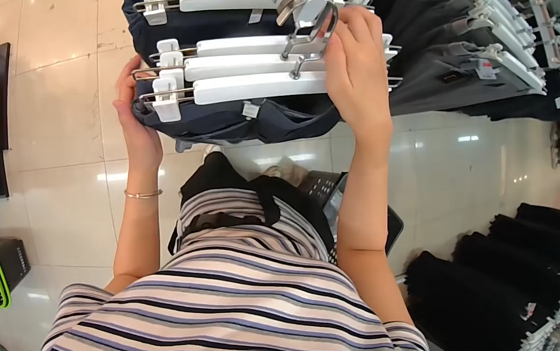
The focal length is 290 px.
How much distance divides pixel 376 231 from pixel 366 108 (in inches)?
6.56

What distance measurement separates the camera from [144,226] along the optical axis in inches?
14.06

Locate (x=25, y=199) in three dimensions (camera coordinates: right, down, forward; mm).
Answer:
(-1506, 179, 1202)

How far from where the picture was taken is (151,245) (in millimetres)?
376

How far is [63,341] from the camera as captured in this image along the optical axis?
14.6cm

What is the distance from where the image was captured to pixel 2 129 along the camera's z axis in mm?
1133

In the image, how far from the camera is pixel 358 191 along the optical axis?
1.109 ft

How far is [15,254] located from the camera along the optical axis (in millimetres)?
1115

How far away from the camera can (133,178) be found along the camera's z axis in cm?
32.3

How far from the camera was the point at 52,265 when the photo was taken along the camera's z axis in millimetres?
1285

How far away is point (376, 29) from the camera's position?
0.255m

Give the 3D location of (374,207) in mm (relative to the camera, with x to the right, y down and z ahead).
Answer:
(119, 40, 341)

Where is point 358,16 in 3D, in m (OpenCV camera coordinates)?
(0.088, -0.158, 0.253)
